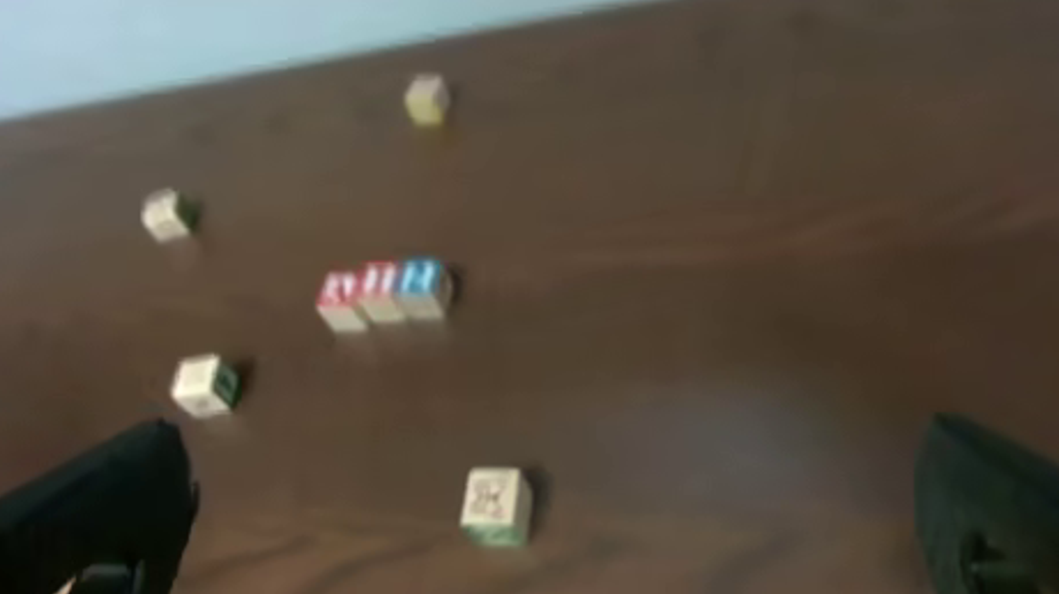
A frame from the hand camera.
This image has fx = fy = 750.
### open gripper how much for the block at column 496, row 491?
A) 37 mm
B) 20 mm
A)

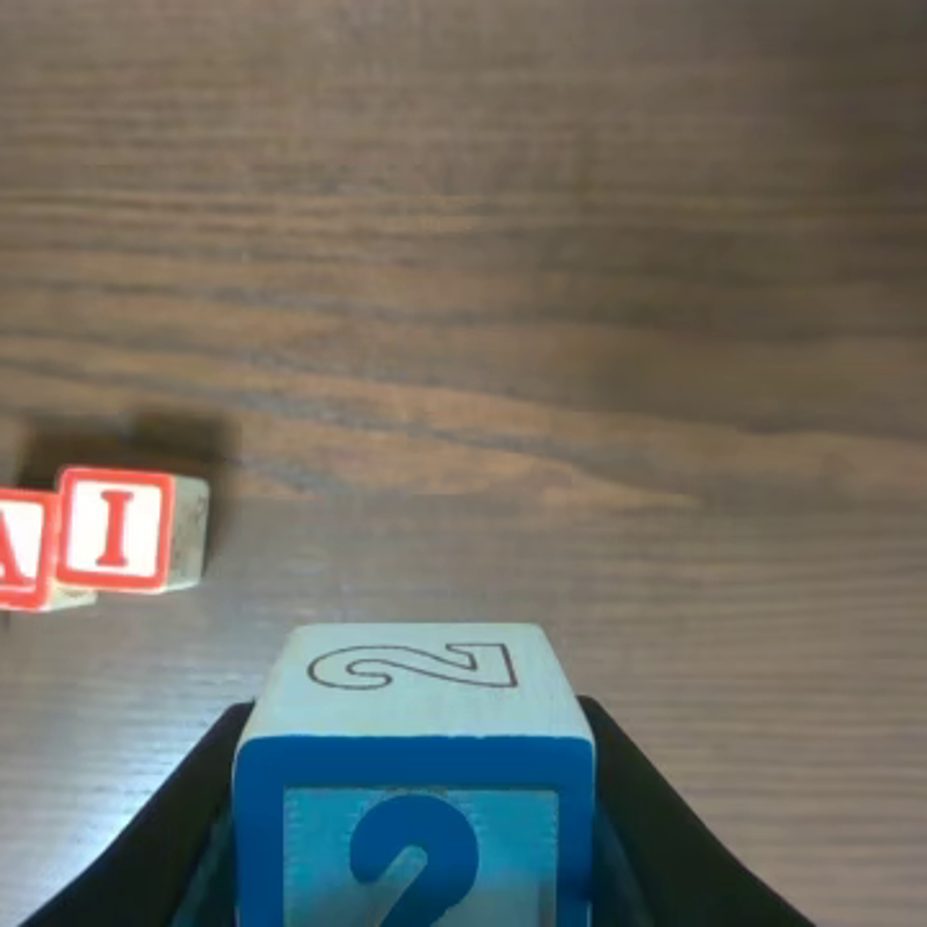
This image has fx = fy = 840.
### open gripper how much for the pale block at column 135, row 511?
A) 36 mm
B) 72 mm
A)

